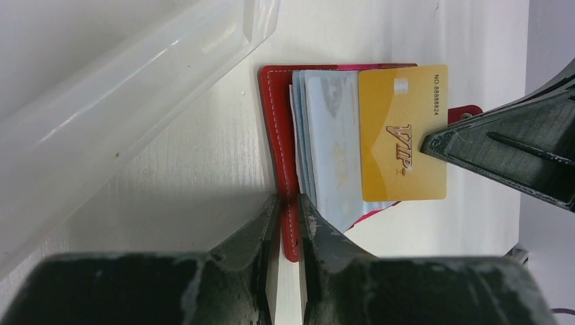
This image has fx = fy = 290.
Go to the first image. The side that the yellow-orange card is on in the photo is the right.
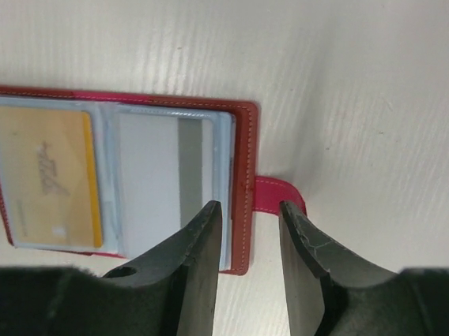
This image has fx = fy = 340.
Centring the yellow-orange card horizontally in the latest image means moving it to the right.
